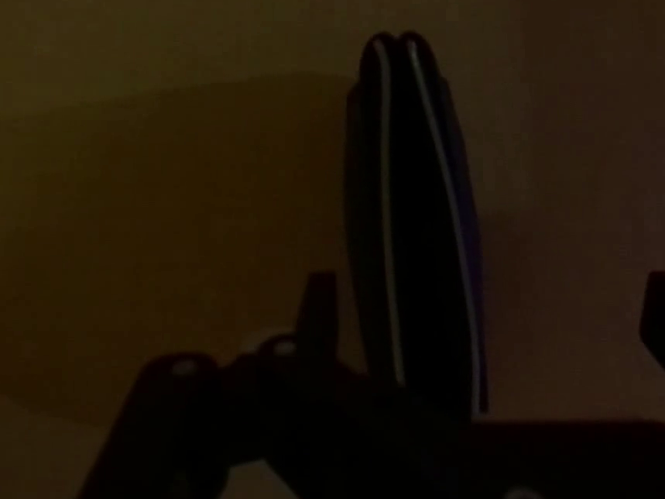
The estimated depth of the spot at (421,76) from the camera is 0.200 m.
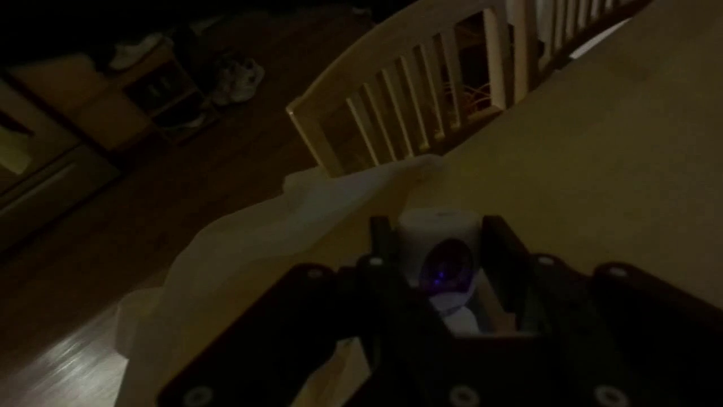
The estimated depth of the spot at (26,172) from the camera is 2.160 m.
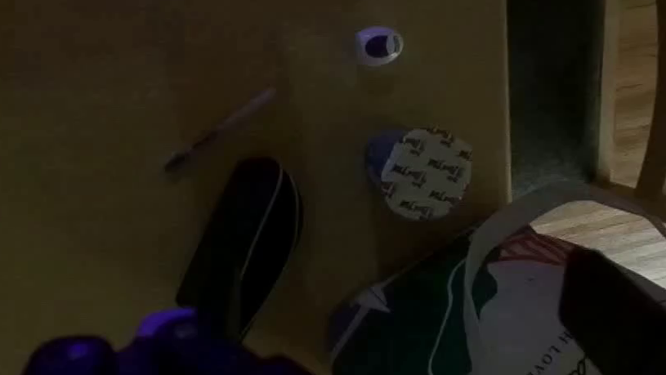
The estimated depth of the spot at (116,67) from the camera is 0.579 m.
